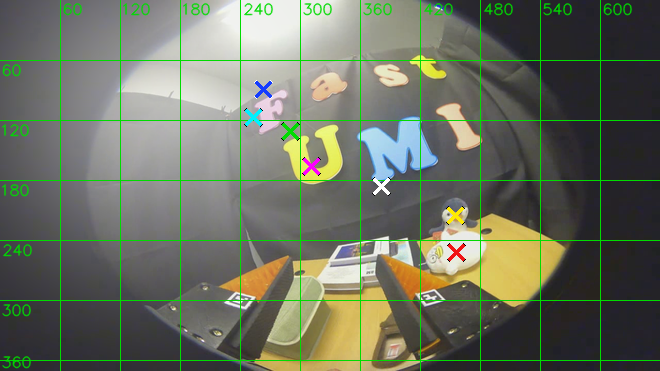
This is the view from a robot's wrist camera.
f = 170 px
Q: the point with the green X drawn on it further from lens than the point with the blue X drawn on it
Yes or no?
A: no
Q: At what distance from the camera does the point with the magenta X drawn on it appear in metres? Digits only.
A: 0.91
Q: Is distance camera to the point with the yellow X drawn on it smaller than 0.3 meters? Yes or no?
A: no
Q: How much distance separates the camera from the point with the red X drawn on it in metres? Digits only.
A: 0.36
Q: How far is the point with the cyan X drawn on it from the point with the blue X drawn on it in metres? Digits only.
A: 1.58
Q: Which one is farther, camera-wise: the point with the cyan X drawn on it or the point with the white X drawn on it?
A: point with the cyan X drawn on it
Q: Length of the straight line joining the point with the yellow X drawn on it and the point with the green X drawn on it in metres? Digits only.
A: 0.96
